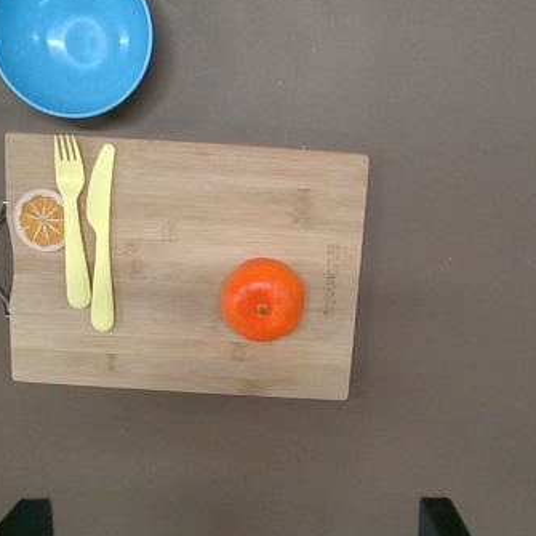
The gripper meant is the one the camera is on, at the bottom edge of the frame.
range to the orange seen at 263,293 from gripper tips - 14.4 inches
